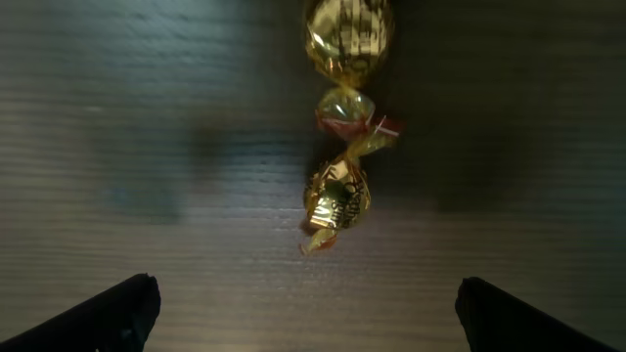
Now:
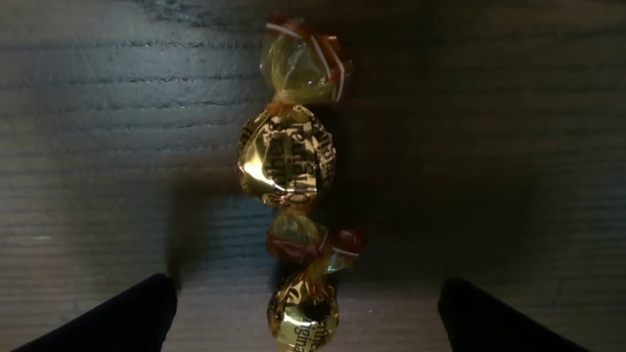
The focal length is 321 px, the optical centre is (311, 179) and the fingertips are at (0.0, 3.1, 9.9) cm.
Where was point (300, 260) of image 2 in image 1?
[345, 137]
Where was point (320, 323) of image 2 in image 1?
[355, 199]
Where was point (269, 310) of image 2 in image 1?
[306, 193]
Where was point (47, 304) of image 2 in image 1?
[91, 180]
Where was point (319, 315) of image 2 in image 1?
[354, 193]
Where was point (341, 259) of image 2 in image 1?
[382, 139]
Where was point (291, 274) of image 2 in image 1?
[330, 158]
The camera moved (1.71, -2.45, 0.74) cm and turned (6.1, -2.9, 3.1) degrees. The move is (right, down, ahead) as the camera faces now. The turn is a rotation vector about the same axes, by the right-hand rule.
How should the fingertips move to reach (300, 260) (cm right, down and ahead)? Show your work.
In image 1: (345, 137)
Lens distortion: small
With the camera's turn undone = (345, 137) rotated by (-6.1, 2.9, -3.1) degrees = (360, 169)
Shift in y = 169 - 260 = -91 px
Pixels from centre = 169 - 179 = -10 px
Depth = (focal length * move down - pixels from centre * move ahead) / shift = (321 * (-2.45) - (-10) * 0.74) / (-91) = (-786.45 - (-7.4)) / (-91) = -779.05 / (-91) = 8.6 cm
Right of the camera = (x - centre x) * depth / focal length = (300 - 311) * 8.6 / 321 = -0.3 cm
Down from the camera = (y - centre y) * depth / focal length = (260 - 179) * 8.6 / 321 = 2.2 cm
Offset = (right, down, depth) - fingertips = (-0.3, 2.2, 8.6) - (0.0, 3.1, 9.9) = (-0.3, -0.9, -1.3) cm
Between the fingers? maybe
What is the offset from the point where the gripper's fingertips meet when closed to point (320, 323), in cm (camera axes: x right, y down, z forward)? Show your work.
In image 1: (355, 199)
Lens distortion: small
With the camera's turn undone = (355, 199) rotated by (-6.1, 2.9, -3.1) degrees = (374, 231)
Shift in y = 231 - 323 = -92 px
Pixels from centre = 231 - 179 = 52 px
Depth = (focal length * move down - pixels from centre * move ahead) / shift = (321 * (-2.45) - 52 * 0.74) / (-92) = (-786.45 - 38.48) / (-92) = -824.93 / (-92) = 9.0 cm
Right of the camera = (x - centre x) * depth / focal length = (320 - 311) * 9.0 / 321 = 0.3 cm
Down from the camera = (y - centre y) * depth / focal length = (323 - 179) * 9.0 / 321 = 4.0 cm
Offset = (right, down, depth) - fingertips = (0.3, 4.0, 9.0) - (0.0, 3.1, 9.9) = (0.3, 0.9, -0.9) cm
Between the fingers? yes
